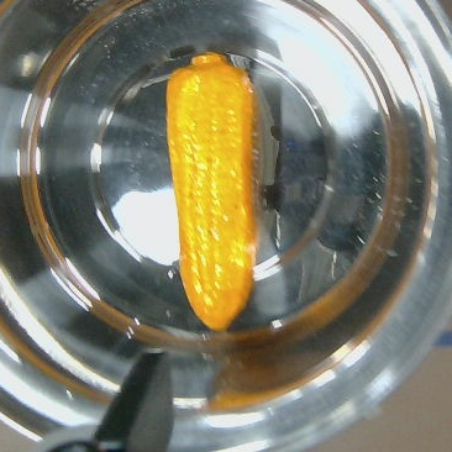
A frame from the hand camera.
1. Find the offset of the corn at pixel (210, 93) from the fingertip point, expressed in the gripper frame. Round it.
5 cm left, 8 cm up, 12 cm forward
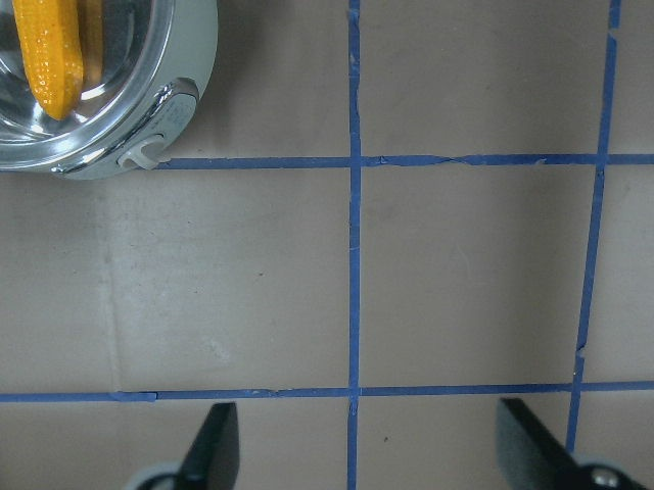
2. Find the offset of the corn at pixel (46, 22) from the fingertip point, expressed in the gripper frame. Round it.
22 cm left, 20 cm up, 20 cm forward
